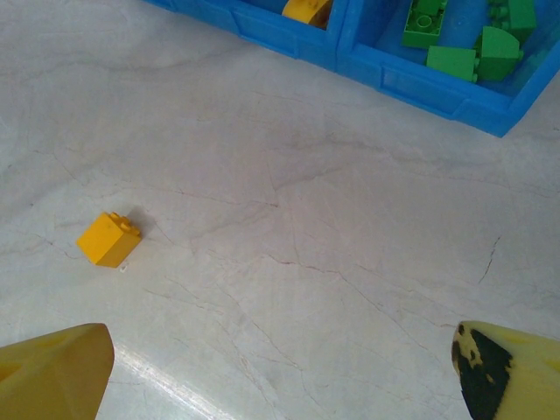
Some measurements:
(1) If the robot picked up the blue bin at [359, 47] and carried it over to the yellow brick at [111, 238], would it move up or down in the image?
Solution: Down
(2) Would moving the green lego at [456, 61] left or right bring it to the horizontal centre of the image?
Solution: Left
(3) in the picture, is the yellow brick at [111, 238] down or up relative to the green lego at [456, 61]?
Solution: Down
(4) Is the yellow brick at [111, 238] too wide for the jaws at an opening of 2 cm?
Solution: Yes
